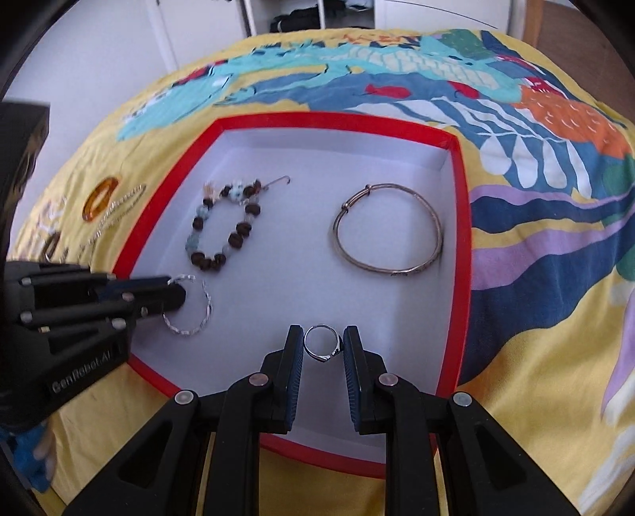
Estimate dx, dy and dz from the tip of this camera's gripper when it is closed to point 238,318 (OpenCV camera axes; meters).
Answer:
(-0.050, -0.009, 0.005)

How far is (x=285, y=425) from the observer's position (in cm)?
6.3

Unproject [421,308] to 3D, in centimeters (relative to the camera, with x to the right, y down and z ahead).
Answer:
(5.3, 2.1, 12.5)

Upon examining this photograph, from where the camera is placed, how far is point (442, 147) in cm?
15.0

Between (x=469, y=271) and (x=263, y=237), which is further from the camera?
(x=263, y=237)

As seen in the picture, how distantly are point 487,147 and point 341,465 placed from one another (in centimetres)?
26.7

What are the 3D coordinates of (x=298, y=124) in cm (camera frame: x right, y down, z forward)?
(-2.0, -11.8, 17.2)

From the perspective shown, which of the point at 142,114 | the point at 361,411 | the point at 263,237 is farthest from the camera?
the point at 142,114

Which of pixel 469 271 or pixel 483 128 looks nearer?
pixel 469 271

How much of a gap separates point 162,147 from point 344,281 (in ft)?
1.00

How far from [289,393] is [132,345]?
0.449 feet

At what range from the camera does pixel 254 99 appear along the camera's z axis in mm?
268

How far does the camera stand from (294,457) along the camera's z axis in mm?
74

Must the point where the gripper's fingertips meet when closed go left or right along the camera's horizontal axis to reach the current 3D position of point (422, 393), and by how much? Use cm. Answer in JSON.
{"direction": "right", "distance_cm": 3.2}

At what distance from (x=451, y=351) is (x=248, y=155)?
21.6 centimetres

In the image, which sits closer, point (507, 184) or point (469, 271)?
point (469, 271)

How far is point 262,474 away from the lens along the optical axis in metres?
0.09

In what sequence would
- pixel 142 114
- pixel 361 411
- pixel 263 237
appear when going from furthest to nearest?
pixel 142 114
pixel 263 237
pixel 361 411

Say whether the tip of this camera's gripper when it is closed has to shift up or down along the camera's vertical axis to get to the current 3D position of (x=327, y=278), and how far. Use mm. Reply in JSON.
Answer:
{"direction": "up", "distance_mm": 32}

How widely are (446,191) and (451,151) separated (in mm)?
32

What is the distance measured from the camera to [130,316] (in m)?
0.09

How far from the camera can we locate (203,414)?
0.06 m

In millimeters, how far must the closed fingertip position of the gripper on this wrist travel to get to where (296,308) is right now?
23

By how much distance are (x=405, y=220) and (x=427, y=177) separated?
0.150 feet

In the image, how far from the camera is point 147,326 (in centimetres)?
13.5

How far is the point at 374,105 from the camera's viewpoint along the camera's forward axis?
0.748 ft

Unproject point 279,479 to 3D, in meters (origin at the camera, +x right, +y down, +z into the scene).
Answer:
(-0.022, 0.104, 0.087)
